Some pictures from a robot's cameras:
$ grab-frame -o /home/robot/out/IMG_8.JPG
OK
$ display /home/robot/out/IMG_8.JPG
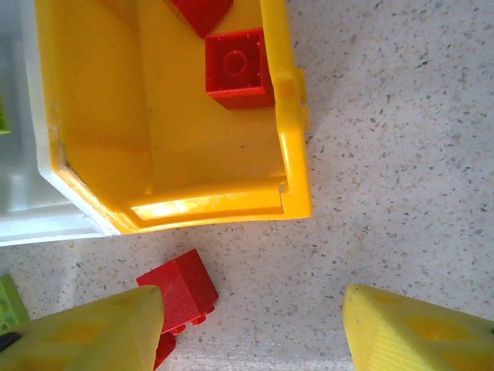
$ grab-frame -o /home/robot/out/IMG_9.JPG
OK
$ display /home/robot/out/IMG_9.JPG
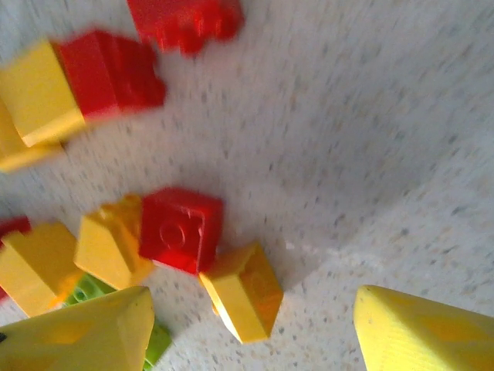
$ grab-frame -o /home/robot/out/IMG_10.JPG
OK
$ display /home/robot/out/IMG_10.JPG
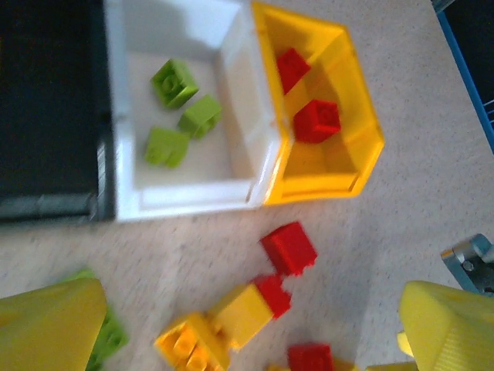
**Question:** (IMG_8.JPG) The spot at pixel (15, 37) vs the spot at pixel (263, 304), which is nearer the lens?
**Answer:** The spot at pixel (263, 304)

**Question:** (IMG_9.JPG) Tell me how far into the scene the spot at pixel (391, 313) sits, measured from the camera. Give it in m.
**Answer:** 0.07 m

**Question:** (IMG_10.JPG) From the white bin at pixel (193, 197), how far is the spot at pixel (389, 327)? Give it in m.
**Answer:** 0.26 m

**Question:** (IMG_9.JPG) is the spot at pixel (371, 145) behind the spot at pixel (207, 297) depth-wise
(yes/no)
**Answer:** No

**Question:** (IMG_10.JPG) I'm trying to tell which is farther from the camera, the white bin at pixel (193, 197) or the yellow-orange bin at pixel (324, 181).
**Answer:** The yellow-orange bin

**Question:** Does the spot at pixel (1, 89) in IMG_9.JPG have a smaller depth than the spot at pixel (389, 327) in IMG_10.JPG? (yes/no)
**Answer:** Yes

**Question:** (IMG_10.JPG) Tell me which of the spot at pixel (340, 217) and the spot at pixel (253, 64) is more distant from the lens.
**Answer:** The spot at pixel (340, 217)

